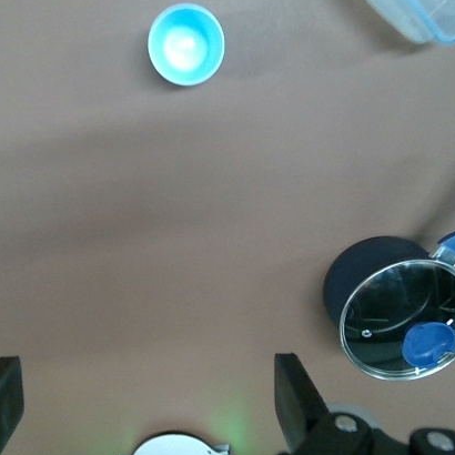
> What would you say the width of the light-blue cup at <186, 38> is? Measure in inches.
3.4 inches
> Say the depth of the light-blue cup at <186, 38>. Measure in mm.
495 millimetres
